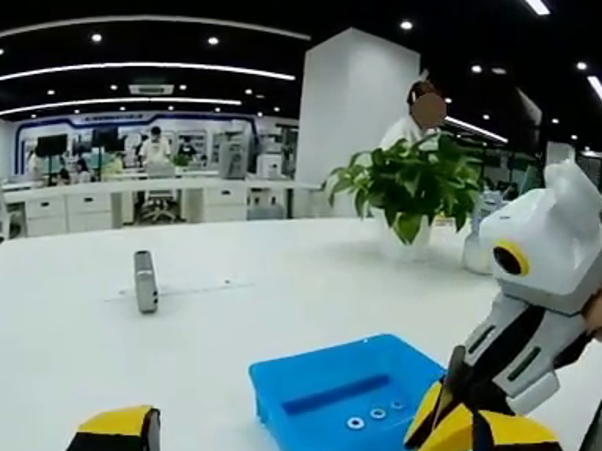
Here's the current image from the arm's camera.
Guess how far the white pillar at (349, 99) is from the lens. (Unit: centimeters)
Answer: 291.2 centimeters
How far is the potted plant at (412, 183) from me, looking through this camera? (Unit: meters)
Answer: 0.681 meters
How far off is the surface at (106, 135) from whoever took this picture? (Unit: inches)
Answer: 181.1 inches
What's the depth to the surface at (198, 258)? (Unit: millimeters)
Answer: 734 millimeters
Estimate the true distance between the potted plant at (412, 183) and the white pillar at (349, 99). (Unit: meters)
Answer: 2.489 meters
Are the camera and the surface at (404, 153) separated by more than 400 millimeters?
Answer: Yep
